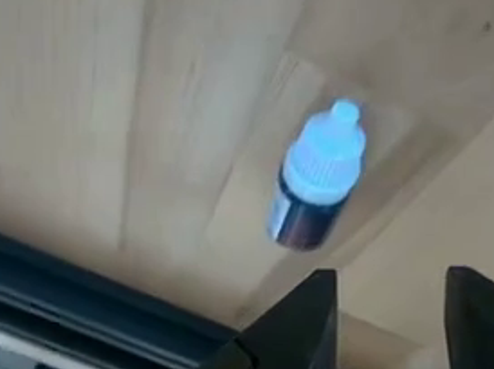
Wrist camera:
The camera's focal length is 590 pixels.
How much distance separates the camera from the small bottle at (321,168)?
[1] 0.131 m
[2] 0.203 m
1

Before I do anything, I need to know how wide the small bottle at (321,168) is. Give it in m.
0.017 m

